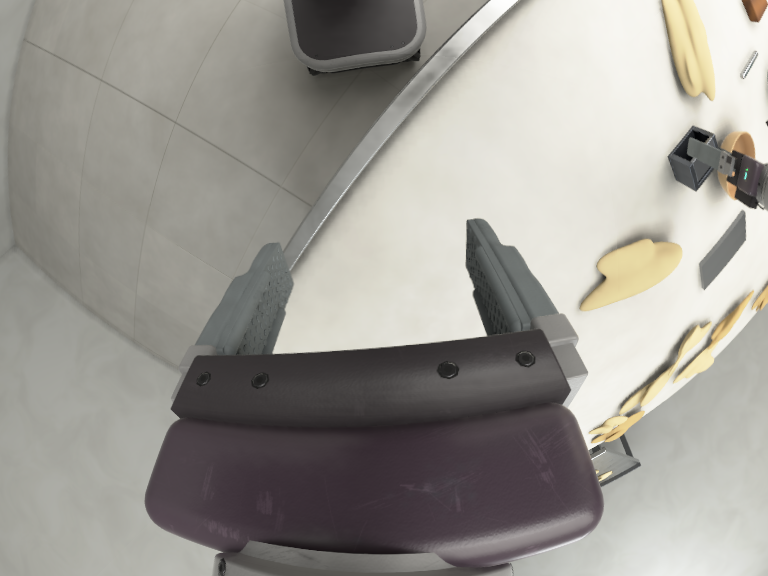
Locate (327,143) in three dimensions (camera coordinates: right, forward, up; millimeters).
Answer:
(-220, 1055, 562)

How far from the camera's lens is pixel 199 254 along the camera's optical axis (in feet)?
4.415

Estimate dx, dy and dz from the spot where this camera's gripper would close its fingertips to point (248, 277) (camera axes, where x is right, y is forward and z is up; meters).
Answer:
(-0.054, -0.032, -0.014)

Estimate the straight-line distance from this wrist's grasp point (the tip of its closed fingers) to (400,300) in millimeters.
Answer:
344

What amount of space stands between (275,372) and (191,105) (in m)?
1.387

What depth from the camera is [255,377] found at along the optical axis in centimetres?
6.5

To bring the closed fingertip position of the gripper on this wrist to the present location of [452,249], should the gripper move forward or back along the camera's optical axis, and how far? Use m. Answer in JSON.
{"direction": "forward", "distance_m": 0.282}

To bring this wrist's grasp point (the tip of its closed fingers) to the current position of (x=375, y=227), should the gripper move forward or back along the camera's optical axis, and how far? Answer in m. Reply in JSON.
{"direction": "forward", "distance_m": 0.261}

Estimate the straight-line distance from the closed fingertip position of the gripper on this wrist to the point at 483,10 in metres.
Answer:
0.317

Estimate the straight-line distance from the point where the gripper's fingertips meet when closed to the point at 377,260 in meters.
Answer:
0.295

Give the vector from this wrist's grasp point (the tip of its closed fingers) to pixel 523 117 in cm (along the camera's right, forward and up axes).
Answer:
(18.5, 16.0, 20.2)

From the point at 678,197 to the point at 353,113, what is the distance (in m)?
1.045

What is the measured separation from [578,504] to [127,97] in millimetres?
1717

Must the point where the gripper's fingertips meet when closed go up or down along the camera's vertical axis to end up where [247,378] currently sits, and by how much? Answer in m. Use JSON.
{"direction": "down", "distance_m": 0.040}

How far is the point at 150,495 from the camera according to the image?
3.8 cm

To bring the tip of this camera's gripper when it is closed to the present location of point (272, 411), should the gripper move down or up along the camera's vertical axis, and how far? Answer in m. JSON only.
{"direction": "down", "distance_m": 0.044}

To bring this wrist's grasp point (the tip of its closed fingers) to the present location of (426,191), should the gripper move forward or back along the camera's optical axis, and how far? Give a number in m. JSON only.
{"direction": "forward", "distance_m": 0.228}

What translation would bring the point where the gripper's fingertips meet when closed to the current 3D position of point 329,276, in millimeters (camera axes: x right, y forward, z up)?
(-81, 311, 0)

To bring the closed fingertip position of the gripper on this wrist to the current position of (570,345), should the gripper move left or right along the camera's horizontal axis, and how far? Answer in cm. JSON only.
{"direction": "right", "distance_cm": 5.8}

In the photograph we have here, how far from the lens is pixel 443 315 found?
51.4 cm
